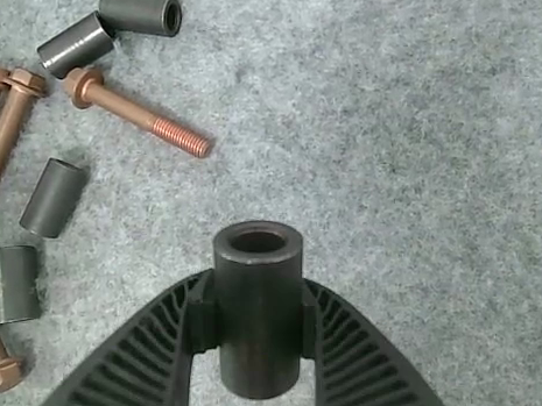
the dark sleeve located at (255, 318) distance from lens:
12 centimeters
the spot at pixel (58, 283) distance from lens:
25 centimeters
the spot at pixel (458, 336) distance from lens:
21 centimeters
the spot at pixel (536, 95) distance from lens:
21 centimeters
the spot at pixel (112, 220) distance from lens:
25 centimeters
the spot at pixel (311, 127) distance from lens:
23 centimeters
